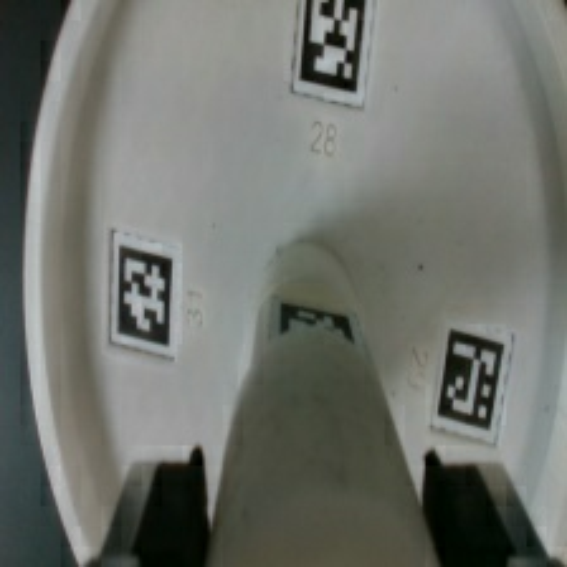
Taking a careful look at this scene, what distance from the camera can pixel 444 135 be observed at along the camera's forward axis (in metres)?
0.141

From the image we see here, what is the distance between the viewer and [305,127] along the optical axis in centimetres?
14.4

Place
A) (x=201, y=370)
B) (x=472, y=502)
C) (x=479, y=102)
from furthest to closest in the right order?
(x=201, y=370) → (x=479, y=102) → (x=472, y=502)

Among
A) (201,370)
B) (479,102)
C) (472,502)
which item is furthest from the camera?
(201,370)

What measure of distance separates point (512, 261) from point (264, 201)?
0.298 feet

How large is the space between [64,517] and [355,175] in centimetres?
13.8

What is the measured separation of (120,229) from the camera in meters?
0.153

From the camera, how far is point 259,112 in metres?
0.144

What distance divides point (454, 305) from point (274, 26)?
0.087m

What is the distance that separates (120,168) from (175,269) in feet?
0.095

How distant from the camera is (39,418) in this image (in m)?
0.157

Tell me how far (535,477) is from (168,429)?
0.144 m

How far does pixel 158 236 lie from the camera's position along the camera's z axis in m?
0.153

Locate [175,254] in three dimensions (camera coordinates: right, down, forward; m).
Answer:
(-0.043, -0.005, 0.153)

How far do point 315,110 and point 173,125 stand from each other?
0.170ft

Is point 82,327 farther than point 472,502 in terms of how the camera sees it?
Yes

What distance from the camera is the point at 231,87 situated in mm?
143

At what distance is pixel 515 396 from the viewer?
15.2cm

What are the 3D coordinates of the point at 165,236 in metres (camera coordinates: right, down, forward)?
(-0.046, -0.009, 0.152)

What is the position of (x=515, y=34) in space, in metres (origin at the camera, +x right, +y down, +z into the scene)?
(0.075, -0.045, 0.132)

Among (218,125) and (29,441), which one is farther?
(29,441)

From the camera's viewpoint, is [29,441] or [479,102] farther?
[29,441]

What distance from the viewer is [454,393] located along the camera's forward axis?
0.503ft
